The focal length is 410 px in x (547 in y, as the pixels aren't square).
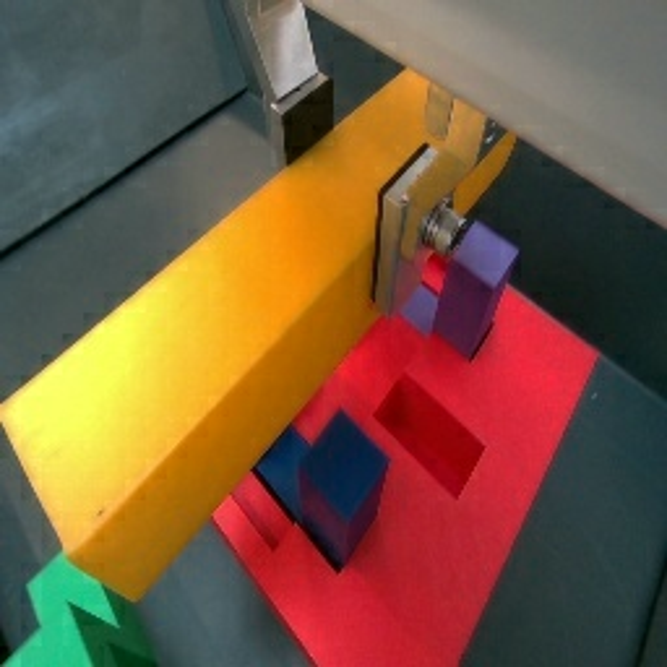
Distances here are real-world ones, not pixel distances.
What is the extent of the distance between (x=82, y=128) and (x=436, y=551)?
0.448m

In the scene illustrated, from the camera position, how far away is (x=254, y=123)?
488 mm

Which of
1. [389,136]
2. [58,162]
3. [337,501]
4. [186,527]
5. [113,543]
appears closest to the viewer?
[113,543]

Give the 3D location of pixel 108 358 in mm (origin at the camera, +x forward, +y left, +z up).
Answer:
(98, 53, -5)

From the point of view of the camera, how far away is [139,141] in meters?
0.450

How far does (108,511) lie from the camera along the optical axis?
0.082 metres

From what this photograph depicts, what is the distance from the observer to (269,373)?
0.105 meters

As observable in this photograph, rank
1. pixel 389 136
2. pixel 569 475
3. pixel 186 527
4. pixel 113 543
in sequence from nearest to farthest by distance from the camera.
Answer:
pixel 113 543
pixel 186 527
pixel 389 136
pixel 569 475

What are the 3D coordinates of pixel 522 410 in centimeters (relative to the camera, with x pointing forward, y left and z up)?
(25.5, -12.4, -3.7)

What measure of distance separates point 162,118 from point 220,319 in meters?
0.433

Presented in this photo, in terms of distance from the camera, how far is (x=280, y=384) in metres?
0.112

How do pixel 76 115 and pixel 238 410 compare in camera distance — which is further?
pixel 76 115

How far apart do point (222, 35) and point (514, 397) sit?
45.8cm

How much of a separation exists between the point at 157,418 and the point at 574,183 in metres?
0.306

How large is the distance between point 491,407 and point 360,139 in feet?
0.569

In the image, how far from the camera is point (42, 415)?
9.2 cm

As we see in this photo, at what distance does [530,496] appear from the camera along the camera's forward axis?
230mm

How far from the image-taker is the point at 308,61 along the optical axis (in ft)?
0.419

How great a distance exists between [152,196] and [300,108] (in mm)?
356

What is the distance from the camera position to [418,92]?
0.488 feet

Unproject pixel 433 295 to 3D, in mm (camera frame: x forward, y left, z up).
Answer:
(311, -82, 22)

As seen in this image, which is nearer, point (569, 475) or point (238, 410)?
point (238, 410)

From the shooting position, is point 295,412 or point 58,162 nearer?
point 295,412
